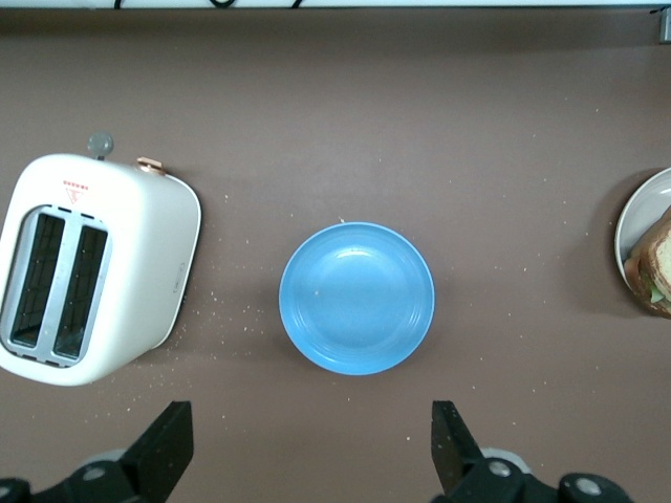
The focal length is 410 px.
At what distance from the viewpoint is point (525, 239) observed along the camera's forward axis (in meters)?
0.539

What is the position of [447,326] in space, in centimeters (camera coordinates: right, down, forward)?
(14.6, 9.5, 54.8)

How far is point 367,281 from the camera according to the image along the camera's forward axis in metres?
0.536

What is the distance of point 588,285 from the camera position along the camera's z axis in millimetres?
545

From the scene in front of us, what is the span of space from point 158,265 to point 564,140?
51.9 centimetres

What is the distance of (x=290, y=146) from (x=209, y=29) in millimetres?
181

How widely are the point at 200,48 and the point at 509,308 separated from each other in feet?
1.739

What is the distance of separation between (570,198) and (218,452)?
0.591 m

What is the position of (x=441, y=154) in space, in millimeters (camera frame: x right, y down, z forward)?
(134, -133, 530)

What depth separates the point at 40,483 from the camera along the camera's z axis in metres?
0.567

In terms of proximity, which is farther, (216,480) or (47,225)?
(216,480)

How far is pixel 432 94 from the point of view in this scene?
1.719 ft

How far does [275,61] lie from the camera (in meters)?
0.520

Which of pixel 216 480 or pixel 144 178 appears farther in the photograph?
pixel 216 480

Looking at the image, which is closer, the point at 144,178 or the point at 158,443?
the point at 158,443

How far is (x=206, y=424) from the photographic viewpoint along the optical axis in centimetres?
56.0

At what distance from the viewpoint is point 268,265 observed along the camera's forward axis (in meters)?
0.541
